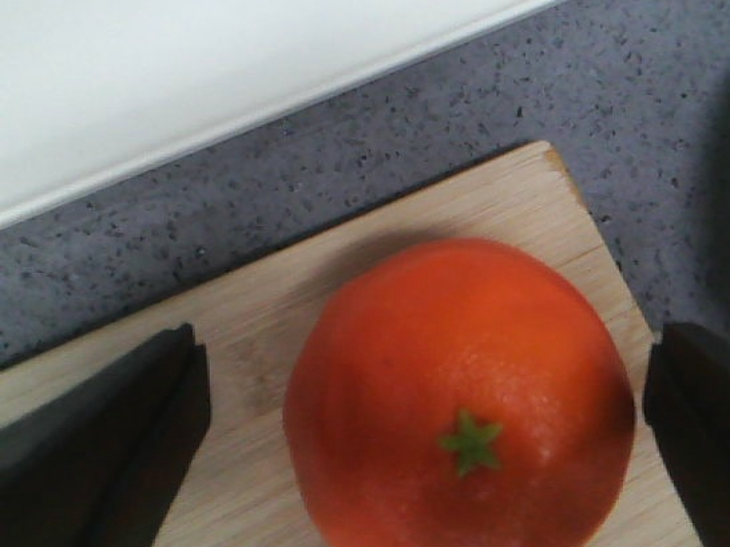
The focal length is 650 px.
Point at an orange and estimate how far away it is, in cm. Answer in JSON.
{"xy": [459, 413], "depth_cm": 11.0}
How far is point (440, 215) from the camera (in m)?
0.175
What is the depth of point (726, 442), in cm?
8.3
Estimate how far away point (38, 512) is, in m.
0.064
